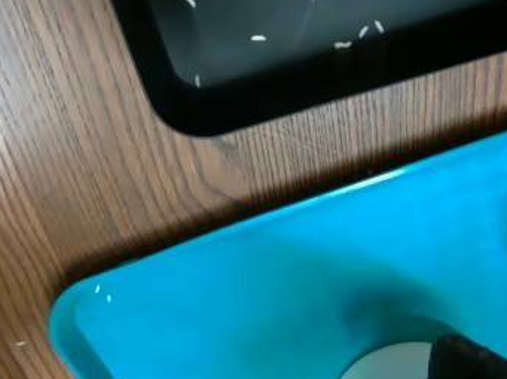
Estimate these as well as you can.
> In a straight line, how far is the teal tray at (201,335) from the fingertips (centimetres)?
approx. 24.3 centimeters
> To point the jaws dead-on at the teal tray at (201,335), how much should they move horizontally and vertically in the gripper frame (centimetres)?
right: 0.1 centimeters, down: 16.6 centimeters
